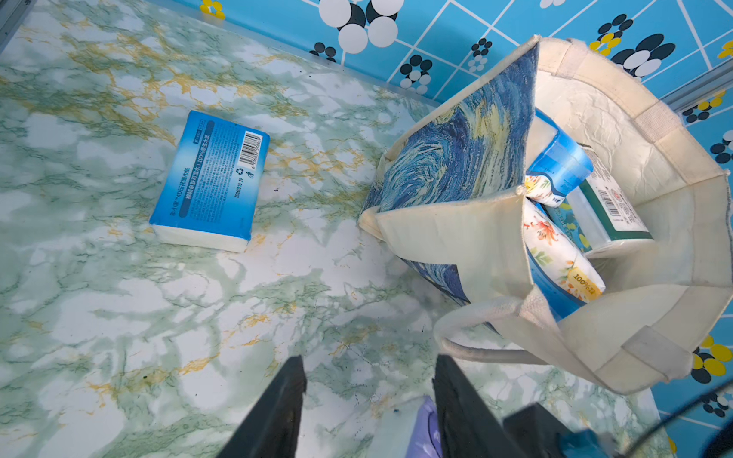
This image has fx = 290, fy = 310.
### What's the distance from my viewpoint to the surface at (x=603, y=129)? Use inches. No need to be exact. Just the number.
14

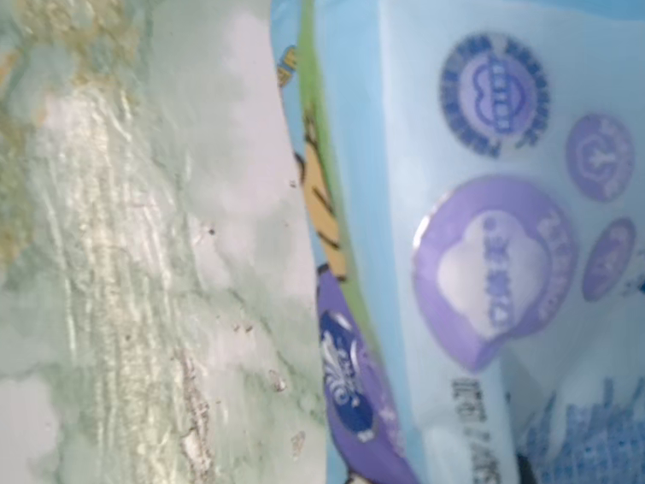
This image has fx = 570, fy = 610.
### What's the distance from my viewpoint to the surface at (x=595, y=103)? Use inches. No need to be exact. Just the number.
3

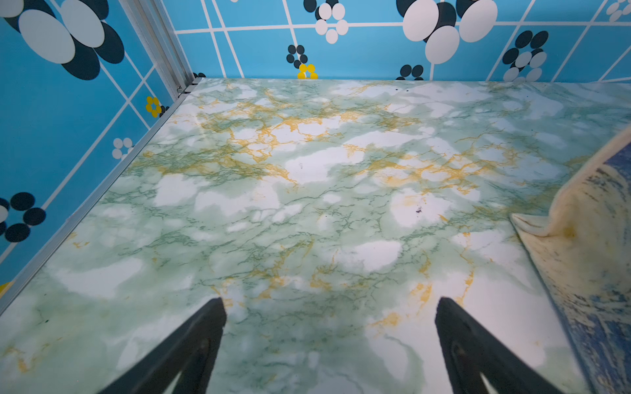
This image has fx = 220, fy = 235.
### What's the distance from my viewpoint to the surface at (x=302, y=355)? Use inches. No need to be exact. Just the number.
6

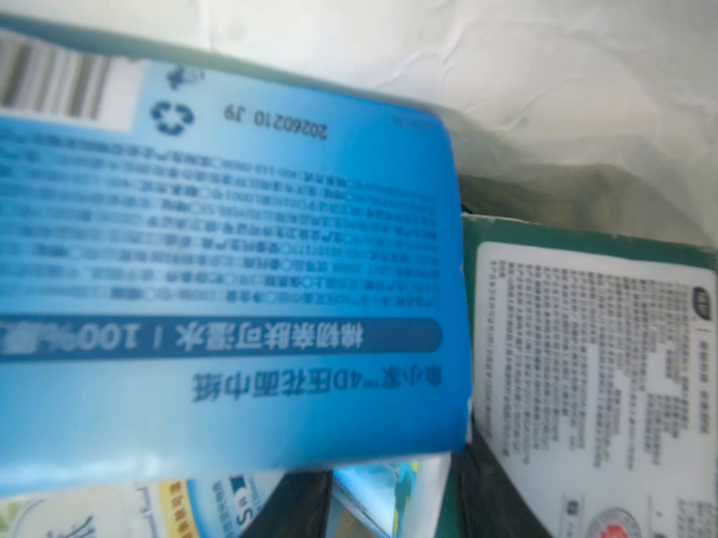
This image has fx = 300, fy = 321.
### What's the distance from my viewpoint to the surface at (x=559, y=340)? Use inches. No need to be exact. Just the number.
3

